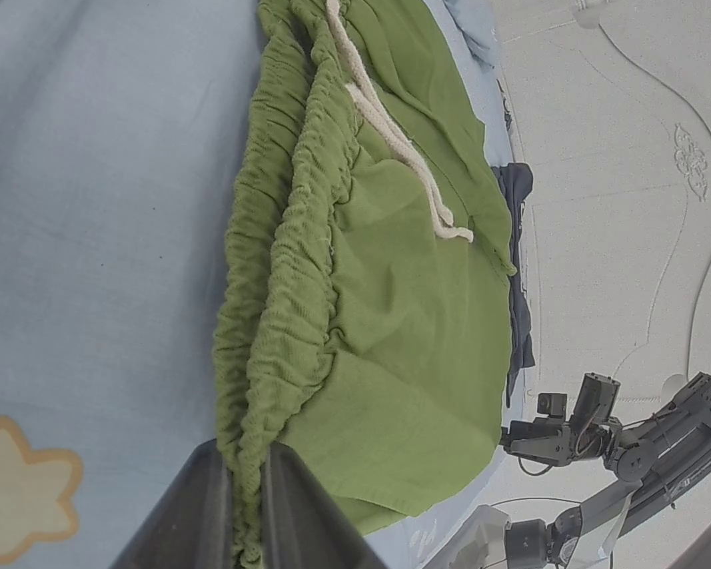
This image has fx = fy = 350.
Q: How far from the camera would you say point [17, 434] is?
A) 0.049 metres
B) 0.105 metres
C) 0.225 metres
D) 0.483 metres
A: A) 0.049 metres
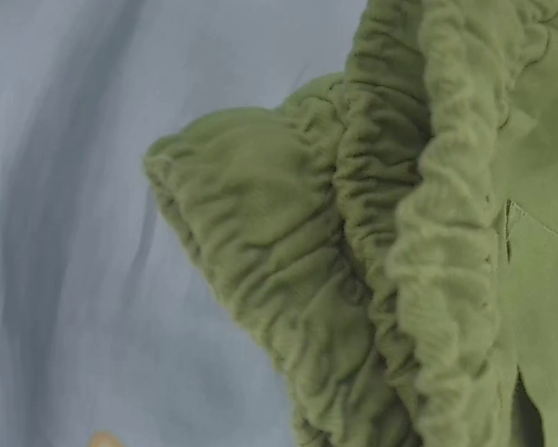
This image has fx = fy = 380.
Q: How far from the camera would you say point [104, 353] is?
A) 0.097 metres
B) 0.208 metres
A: A) 0.097 metres
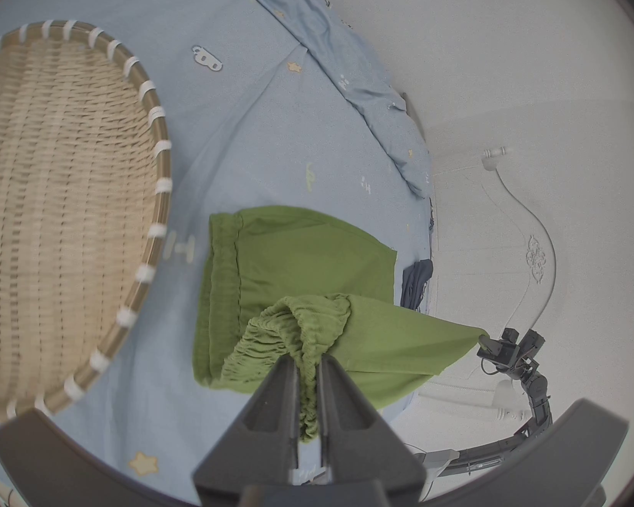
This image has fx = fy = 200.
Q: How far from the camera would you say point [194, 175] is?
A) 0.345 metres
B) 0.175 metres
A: B) 0.175 metres
